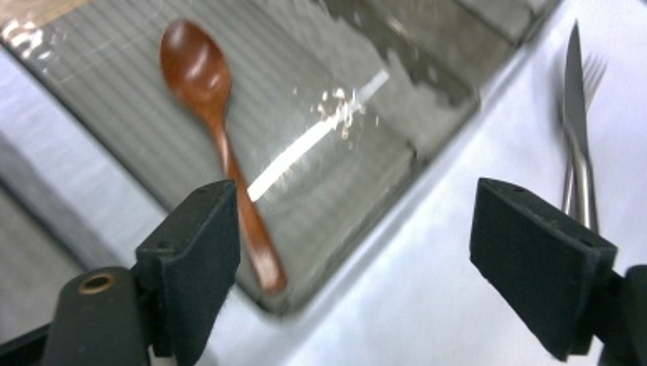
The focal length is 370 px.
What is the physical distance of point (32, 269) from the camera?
196mm

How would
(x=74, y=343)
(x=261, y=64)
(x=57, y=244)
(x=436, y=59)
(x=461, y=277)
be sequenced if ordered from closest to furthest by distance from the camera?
(x=74, y=343), (x=57, y=244), (x=461, y=277), (x=261, y=64), (x=436, y=59)

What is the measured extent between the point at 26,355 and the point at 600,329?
10.1 cm

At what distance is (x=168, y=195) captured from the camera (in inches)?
8.62

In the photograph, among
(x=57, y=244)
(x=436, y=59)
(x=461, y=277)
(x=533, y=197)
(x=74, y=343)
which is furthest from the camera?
(x=436, y=59)

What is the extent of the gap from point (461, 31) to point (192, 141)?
9.37 inches

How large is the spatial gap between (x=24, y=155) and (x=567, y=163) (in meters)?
0.374

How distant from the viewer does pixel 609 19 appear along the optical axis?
348mm

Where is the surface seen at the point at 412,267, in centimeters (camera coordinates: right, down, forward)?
(5.7, 5.4, 23.4)

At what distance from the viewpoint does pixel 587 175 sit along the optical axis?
0.882ft

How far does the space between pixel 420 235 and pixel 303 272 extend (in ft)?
0.270

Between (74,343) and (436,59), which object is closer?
(74,343)

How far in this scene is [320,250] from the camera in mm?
226

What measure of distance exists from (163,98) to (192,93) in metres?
0.026

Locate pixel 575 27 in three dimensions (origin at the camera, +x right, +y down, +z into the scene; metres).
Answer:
(0.212, -0.131, 0.300)

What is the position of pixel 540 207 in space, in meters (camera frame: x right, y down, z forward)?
(0.049, 0.005, 0.081)

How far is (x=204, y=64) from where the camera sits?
0.232m

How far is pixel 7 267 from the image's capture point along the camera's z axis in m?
0.194

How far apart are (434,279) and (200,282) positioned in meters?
0.190

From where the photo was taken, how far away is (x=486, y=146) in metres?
0.275

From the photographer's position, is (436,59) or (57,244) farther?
(436,59)

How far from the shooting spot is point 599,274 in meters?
0.066

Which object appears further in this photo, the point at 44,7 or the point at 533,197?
the point at 44,7
